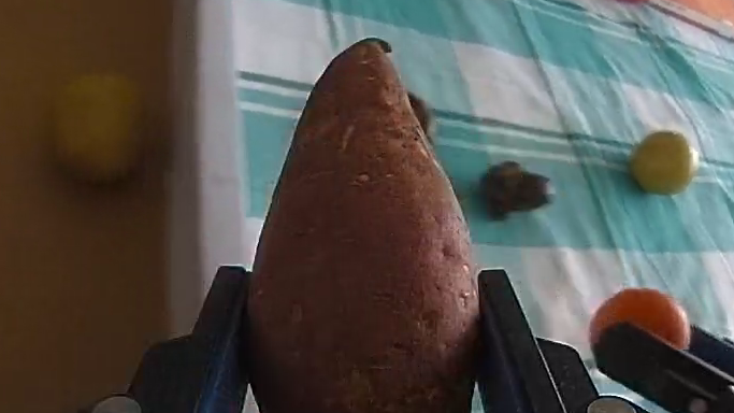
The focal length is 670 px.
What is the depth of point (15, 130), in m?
0.289
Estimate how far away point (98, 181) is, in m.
0.275
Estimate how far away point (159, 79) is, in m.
0.346
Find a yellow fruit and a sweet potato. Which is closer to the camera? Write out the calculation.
Yellow fruit: at (98, 126), depth: about 26.5 cm
Sweet potato: at (361, 316), depth: about 9.6 cm
Depths: 9.6 < 26.5
Closer: sweet potato
